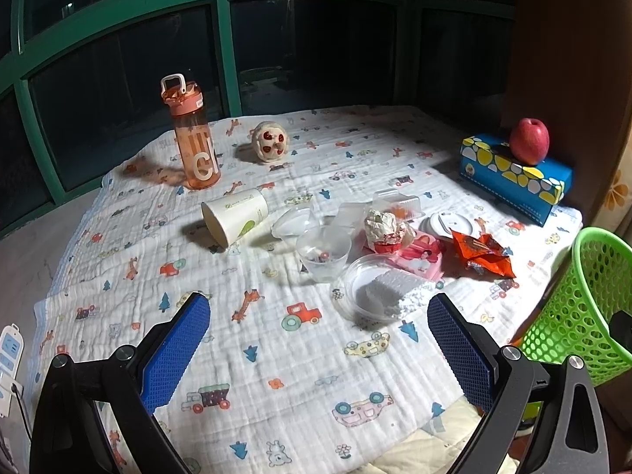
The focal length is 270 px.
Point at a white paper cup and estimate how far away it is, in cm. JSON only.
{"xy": [233, 216], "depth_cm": 36.0}
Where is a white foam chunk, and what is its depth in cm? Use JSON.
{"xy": [398, 291], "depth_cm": 25.6}
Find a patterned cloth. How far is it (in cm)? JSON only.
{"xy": [272, 411], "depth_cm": 20.2}
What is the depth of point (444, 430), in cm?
17.2
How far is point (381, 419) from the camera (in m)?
0.19
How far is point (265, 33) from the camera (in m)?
0.59
